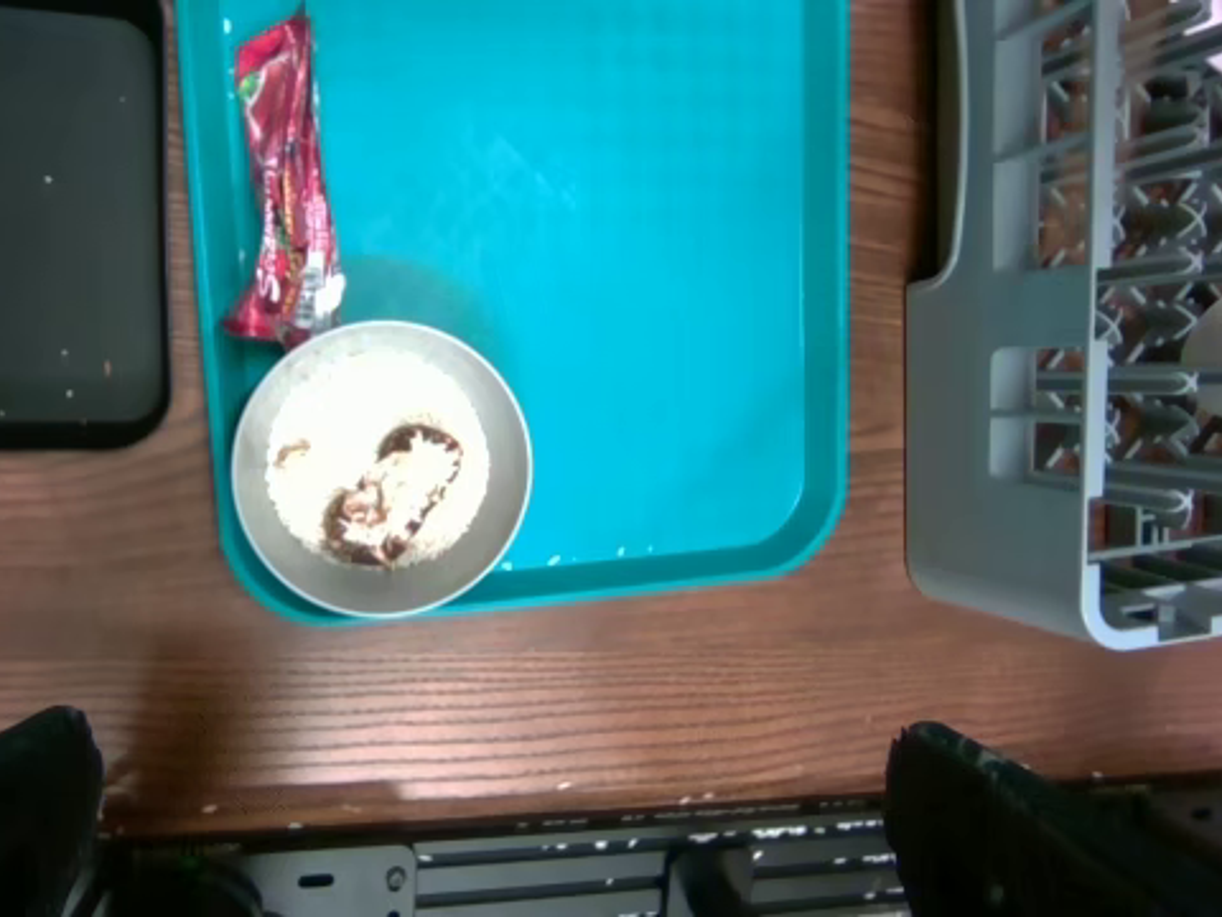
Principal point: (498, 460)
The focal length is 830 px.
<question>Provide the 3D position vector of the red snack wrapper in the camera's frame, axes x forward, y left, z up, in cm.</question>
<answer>(32.9, 8.3, 6.2)</answer>
